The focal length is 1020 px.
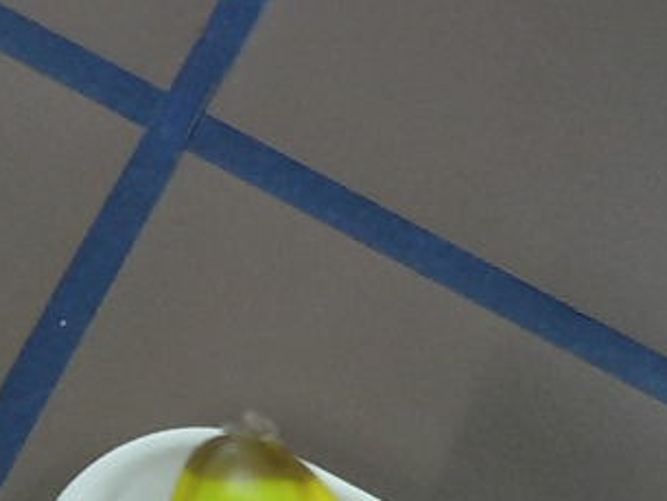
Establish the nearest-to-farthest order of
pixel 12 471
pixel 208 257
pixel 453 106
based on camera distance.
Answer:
pixel 12 471 < pixel 208 257 < pixel 453 106

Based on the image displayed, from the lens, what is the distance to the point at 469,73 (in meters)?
0.245

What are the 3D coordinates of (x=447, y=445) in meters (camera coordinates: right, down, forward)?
(0.025, 0.042, 0.222)

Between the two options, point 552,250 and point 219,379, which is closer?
point 219,379

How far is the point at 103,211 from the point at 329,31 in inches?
2.65

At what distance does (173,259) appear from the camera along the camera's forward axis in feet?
0.720

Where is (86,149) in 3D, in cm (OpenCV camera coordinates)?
(-5.4, -2.2, 22.2)

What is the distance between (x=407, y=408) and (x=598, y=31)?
103 millimetres

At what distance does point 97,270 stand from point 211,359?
0.031 metres

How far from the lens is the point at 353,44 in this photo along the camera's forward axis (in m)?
0.241

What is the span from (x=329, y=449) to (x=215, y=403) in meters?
0.026

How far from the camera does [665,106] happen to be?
0.253m

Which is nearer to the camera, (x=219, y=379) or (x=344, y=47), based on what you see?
(x=219, y=379)

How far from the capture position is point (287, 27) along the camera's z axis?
239mm

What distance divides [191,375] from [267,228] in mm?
37

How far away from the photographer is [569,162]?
24.5 centimetres

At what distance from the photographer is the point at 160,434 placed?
202 mm

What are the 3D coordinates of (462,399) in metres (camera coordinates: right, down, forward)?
(0.028, 0.033, 0.225)

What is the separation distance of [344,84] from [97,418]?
0.309ft

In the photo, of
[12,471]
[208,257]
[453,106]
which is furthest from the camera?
[453,106]

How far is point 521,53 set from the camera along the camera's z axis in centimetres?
24.9

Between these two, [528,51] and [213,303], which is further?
[528,51]

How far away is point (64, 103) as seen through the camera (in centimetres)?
22.3
